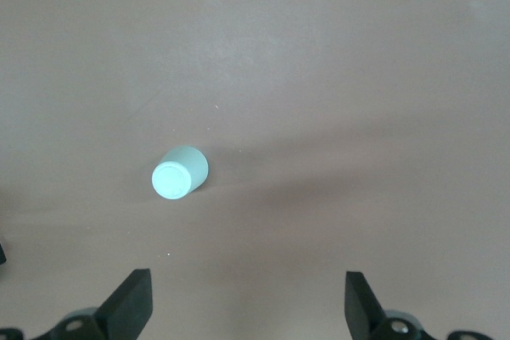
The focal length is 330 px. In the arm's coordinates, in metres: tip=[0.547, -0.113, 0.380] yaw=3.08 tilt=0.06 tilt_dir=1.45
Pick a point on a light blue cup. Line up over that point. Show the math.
Light blue cup: pixel (182, 171)
Going straight down, the gripper lands at: (265, 154)
Error right in the picture: about -0.115 m
Error up in the picture: about -0.008 m
Picture right, in the arm's axes = (cos(yaw), sin(yaw)) = (cos(3.08), sin(3.08)) = (-0.998, 0.062)
Picture up, in the arm's axes = (-sin(yaw), cos(yaw)) = (-0.062, -0.998)
Move = error right * picture right + error up * picture up = -0.115 * (-0.998, 0.062) + (-0.008) * (-0.062, -0.998) = (0.115, 0.001) m
Target = tip + move = (0.547, -0.113) + (0.115, 0.001) = (0.662, -0.112) m
Length of the move = sqrt(0.115^2 + 0.001^2) = 0.115 m
Lined up already (within 0.02 m)? 0.115 >= 0.02, so no
